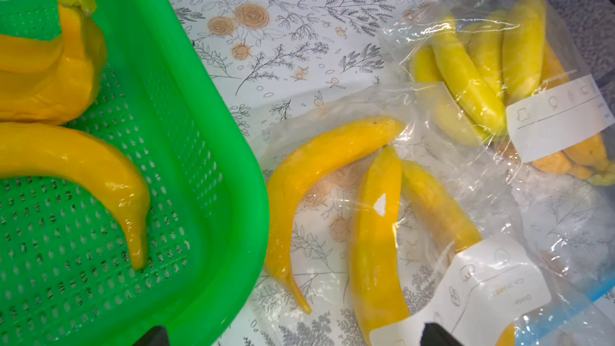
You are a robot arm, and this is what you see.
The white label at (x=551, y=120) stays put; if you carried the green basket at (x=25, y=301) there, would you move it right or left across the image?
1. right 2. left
1
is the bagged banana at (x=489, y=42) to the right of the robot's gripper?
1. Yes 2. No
1
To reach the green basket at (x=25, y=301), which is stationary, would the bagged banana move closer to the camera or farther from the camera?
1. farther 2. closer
2
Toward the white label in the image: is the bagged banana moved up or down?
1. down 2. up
1
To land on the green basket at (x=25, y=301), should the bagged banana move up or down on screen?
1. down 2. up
1
